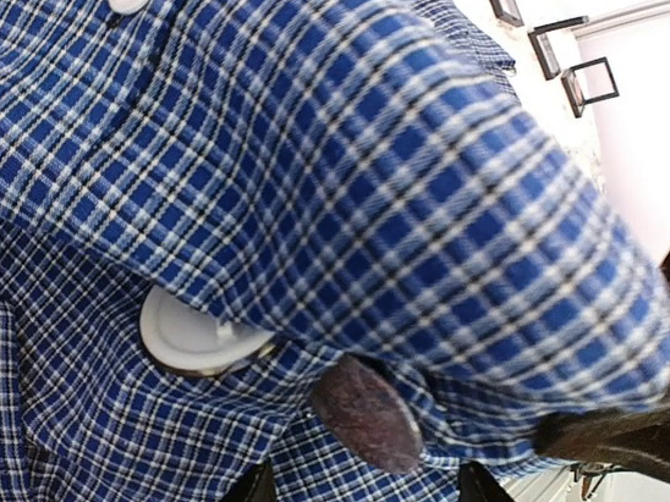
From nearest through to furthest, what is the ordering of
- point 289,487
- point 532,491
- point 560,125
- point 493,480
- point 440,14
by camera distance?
point 493,480 < point 289,487 < point 440,14 < point 532,491 < point 560,125

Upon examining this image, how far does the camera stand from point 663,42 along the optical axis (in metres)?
0.567

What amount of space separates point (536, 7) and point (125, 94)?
663 mm

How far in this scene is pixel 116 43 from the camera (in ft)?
0.251

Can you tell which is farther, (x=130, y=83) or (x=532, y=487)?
(x=532, y=487)

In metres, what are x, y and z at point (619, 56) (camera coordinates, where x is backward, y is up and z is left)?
(-0.643, 0.411, -0.575)

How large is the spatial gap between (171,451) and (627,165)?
0.833 m

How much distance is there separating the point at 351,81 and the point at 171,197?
5.4cm

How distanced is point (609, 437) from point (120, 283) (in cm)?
14.1

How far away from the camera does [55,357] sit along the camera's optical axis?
10.7 centimetres

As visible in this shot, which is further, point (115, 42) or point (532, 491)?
point (532, 491)

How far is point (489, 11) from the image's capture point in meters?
0.375

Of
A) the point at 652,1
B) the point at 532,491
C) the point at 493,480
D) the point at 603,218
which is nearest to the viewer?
the point at 603,218

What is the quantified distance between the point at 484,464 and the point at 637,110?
0.833 meters

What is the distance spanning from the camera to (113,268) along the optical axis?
0.404 ft

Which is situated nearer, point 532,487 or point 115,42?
point 115,42

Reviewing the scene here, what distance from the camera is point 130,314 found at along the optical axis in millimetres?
122

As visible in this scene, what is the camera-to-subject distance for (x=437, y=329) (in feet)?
0.183

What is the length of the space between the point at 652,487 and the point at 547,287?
33.73 inches

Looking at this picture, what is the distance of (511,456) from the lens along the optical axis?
7.9 cm

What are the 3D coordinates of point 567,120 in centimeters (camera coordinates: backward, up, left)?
(-50.8, 19.3, -33.1)

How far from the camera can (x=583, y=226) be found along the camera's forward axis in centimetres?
4.7

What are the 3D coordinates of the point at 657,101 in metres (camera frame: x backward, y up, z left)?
(-0.587, 0.297, -0.610)
